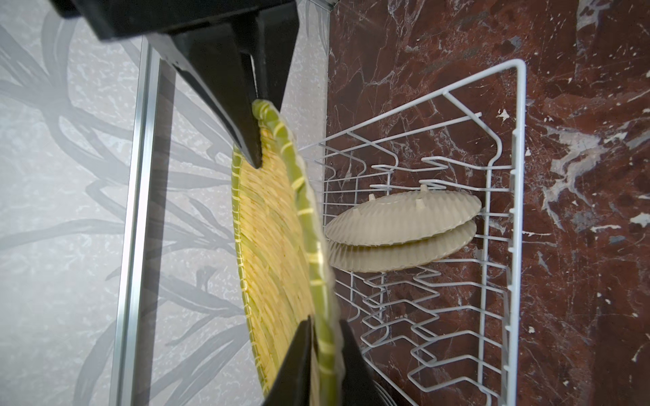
From the viewpoint of this photo, the spot at pixel (403,373) is 36 cm away.
From the viewpoint of this photo, the spot at pixel (477,351) is 27 cm away.
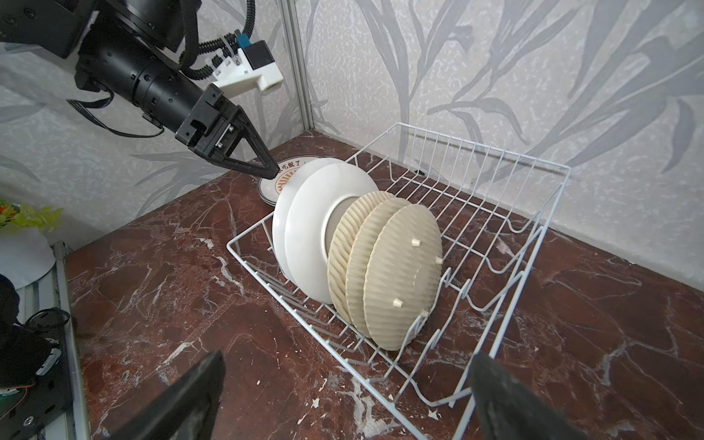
From the viewpoint of this photo, the spot at pixel (242,399) is 32 cm away.
From the viewpoint of this photo, the spot at pixel (297,80) is 82 cm away.
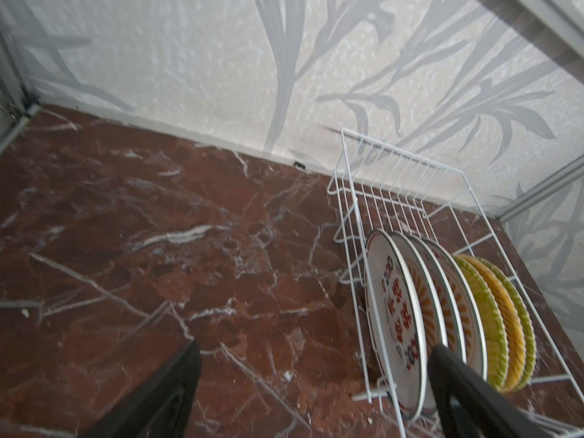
From the viewpoint of this photo, the spot at pixel (29,323) is 27 cm away.
From the viewpoint of this photo, the spot at pixel (420,149) is 57 cm away.
